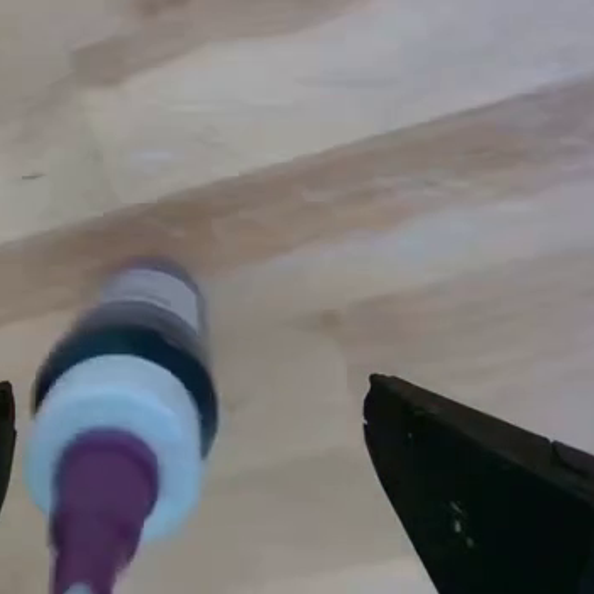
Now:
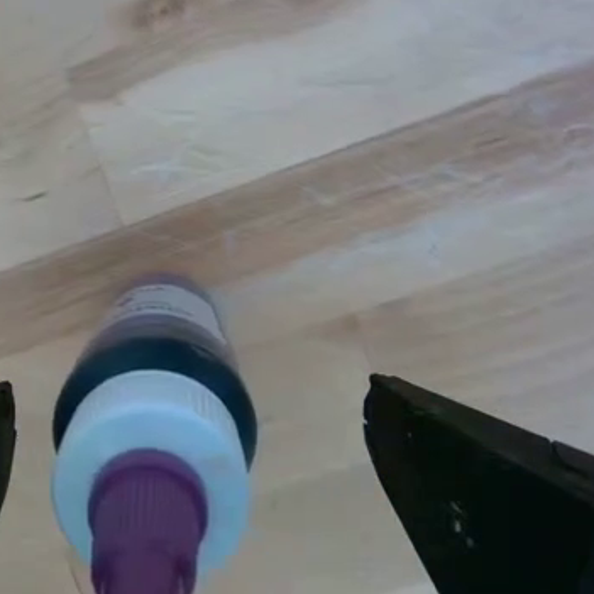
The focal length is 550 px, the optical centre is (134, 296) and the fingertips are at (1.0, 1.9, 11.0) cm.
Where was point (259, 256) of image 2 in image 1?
[247, 246]
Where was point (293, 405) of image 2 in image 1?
[268, 390]
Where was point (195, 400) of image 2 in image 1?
[160, 386]
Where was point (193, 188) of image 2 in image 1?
[187, 177]
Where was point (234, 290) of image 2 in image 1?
[220, 277]
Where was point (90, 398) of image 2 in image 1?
[66, 376]
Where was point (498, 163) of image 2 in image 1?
[488, 171]
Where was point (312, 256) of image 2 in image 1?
[298, 249]
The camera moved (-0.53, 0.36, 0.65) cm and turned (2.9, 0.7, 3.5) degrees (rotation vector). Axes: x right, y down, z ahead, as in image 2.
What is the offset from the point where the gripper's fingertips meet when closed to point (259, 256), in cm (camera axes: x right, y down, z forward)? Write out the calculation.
Match in image 1: (247, 246)
Lens distortion: small
Without the rotation = (247, 246) rotated by (-2.9, -0.7, -3.5) degrees = (237, 267)
Disparity in x = 237 - 259 = -22 px
Pixels from centre = 237 - 134 = 103 px
Depth = (focal length * move right - pixels from centre * move ahead) / disparity = (550 * (-0.53) - 103 * 0.65) / (-22) = (-291.5 - 66.95) / (-22) = -358.45 / (-22) = 16.3 cm
Right of the camera = (x - centre x) * depth / focal length = (259 - 134) * 16.3 / 550 = 3.7 cm
Down from the camera = (y - centre y) * depth / focal length = (256 - 296) * 16.3 / 550 = -1.2 cm
From the fingertips = (right, down, depth) - fingertips = (3.7, -1.2, 16.3) - (1.0, 1.9, 11.0) = (2.7, -3.1, 5.3) cm
If I closed now, would that point be between the fingertips? no
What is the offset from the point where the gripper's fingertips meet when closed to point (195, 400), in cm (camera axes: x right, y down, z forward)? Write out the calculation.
Match in image 1: (160, 386)
Lens distortion: small
Without the rotation = (160, 386) rotated by (-2.9, -0.7, -3.5) degrees = (160, 413)
Disparity in x = 160 - 195 = -35 px
Pixels from centre = 160 - 134 = 26 px
Depth = (focal length * move right - pixels from centre * move ahead) / disparity = (550 * (-0.53) - 26 * 0.65) / (-35) = (-291.5 - 16.9) / (-35) = -308.4 / (-35) = 8.8 cm
Right of the camera = (x - centre x) * depth / focal length = (195 - 134) * 8.8 / 550 = 1.0 cm
Down from the camera = (y - centre y) * depth / focal length = (400 - 296) * 8.8 / 550 = 1.7 cm
From the fingertips = (right, down, depth) - fingertips = (1.0, 1.7, 8.8) - (1.0, 1.9, 11.0) = (0.0, -0.2, -2.2) cm
If I closed now, would that point be between the fingertips? yes
